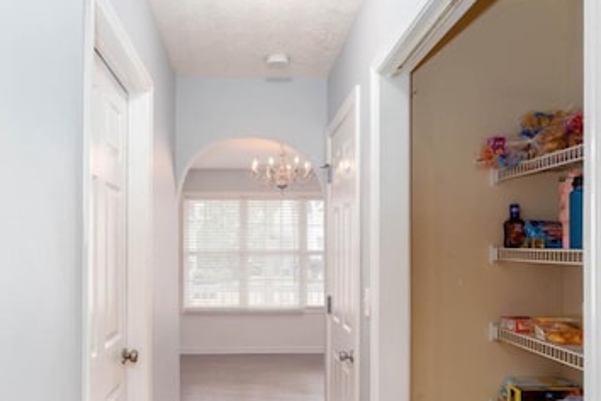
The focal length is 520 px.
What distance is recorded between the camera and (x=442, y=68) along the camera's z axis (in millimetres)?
2452

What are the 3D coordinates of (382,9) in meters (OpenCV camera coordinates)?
(0.30, -0.72, 2.13)

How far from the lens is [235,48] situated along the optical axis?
300 centimetres

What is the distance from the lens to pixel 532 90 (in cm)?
249

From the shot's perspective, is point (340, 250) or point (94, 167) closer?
point (94, 167)

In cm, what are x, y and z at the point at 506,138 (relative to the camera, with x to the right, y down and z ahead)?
(89, -26, 245)

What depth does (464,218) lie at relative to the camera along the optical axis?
240 cm

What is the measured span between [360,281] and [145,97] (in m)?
1.26

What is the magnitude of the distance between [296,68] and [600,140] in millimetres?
2686

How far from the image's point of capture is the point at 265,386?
5377 mm

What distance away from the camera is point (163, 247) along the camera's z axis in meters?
2.91

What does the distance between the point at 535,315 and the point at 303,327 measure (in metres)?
5.26

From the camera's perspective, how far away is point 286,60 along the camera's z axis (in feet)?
10.3

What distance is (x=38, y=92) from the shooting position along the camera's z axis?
1.11 m

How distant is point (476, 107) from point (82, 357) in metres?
1.94

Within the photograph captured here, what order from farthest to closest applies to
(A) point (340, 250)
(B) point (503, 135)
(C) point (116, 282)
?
(A) point (340, 250) > (B) point (503, 135) > (C) point (116, 282)

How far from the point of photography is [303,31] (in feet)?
9.23

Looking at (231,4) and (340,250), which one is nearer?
(231,4)

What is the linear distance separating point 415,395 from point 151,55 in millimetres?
1965

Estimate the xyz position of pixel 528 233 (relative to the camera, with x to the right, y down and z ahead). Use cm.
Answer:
(95, 15, 230)

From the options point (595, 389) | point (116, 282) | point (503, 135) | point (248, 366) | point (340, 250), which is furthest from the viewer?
point (248, 366)

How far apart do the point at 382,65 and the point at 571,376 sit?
156 centimetres

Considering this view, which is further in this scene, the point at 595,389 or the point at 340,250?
the point at 340,250
